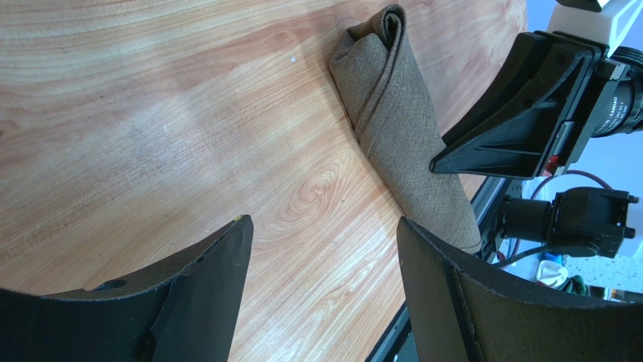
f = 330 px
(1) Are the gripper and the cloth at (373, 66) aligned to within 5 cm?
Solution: Yes
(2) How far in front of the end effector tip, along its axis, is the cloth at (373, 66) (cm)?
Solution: About 12.1 cm
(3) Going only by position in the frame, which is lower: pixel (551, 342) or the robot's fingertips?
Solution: Pixel (551, 342)
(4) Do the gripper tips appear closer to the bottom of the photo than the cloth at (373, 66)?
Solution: Yes
